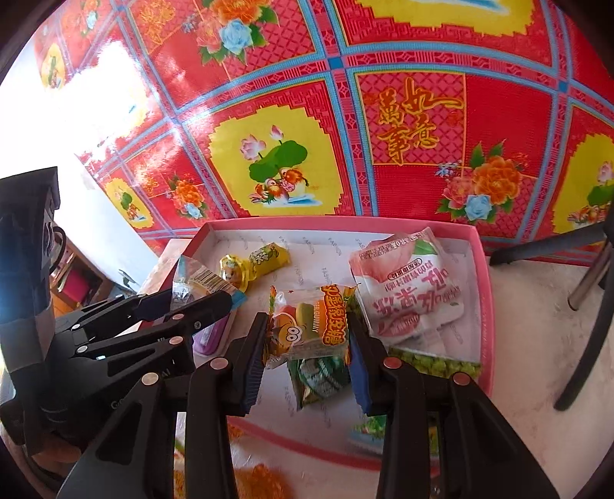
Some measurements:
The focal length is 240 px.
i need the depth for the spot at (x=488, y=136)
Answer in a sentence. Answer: The camera is 0.099 metres from the spot at (x=488, y=136).
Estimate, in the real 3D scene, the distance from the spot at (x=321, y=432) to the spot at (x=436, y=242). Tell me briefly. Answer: Straight line: 0.152 metres.
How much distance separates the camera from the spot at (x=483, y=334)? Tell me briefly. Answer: 0.110 metres or so.
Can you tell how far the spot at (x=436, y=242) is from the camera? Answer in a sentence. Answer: It's roughly 0.151 metres from the lens.
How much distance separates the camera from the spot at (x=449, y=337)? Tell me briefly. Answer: About 0.135 metres from the camera.
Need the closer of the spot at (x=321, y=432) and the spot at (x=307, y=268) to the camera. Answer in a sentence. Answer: The nearer one is the spot at (x=321, y=432).
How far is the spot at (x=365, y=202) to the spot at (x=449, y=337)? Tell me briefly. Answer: Approximately 0.120 metres.
